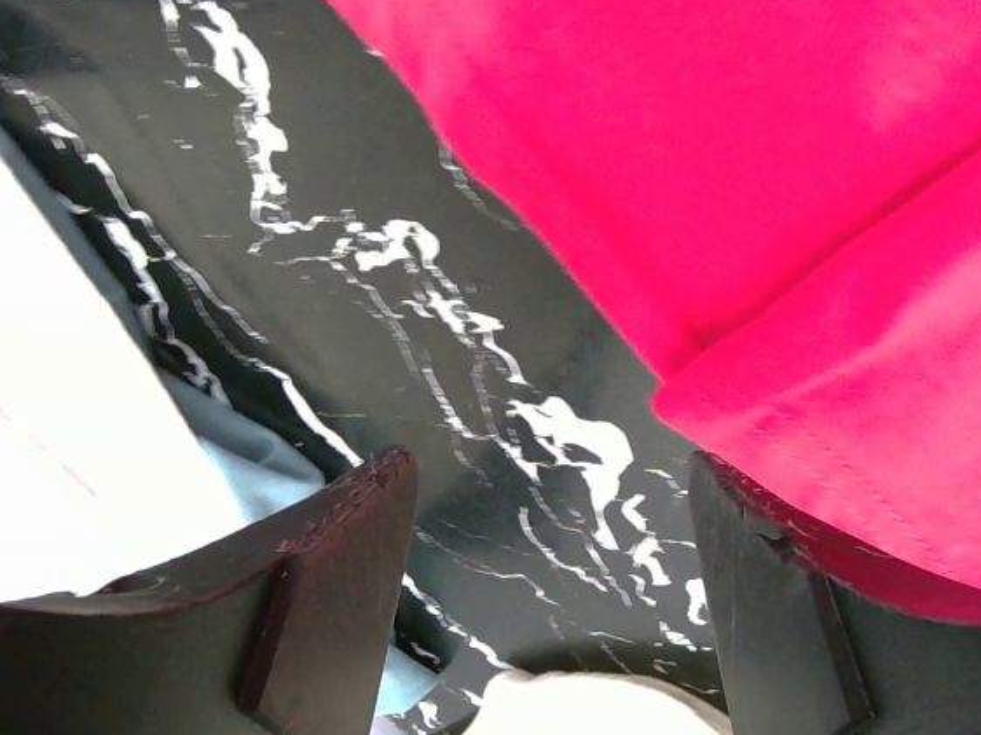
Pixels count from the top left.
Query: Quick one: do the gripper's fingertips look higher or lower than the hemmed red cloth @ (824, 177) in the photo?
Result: lower
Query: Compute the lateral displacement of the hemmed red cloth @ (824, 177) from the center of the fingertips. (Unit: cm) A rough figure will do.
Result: 5 cm right
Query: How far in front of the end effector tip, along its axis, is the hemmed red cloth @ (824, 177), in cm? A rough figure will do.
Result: 4 cm
